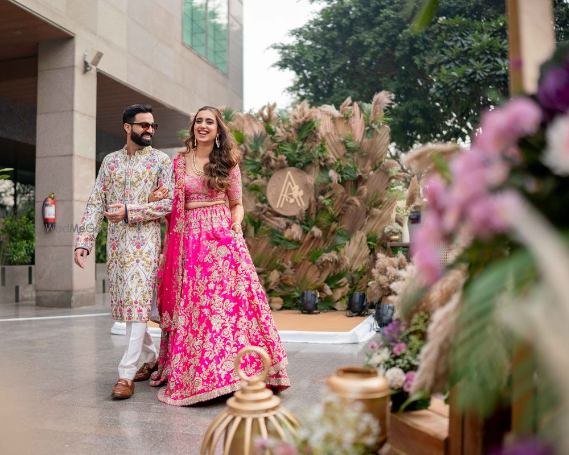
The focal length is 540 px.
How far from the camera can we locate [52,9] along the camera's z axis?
893 centimetres

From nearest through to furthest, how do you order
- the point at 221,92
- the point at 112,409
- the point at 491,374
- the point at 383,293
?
the point at 491,374
the point at 112,409
the point at 383,293
the point at 221,92

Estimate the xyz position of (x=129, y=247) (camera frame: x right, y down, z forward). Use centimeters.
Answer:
(-102, 13, 354)

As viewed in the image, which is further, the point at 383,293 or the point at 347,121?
the point at 347,121

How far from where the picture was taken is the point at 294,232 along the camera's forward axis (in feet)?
25.4

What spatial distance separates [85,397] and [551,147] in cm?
328

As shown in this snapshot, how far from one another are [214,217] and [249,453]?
7.31 ft

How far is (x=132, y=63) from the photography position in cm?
1121

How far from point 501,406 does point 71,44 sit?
9.91 metres

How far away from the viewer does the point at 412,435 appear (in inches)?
63.5

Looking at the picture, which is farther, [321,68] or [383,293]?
[321,68]

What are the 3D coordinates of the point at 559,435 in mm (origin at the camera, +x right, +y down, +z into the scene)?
(364, 276, 713)

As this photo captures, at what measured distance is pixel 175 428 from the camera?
9.12 ft

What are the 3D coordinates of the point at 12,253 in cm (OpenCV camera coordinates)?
(-536, 52, 1060)

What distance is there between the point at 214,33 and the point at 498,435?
15.9 meters

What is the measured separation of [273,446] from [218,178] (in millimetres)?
2513

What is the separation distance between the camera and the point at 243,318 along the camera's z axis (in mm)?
3430

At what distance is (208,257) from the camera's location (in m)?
3.49

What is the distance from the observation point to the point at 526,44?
47.3 inches

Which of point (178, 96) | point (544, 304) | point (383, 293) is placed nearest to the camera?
point (544, 304)

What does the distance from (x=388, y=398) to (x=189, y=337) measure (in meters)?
2.02

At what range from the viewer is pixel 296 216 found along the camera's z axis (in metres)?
7.90
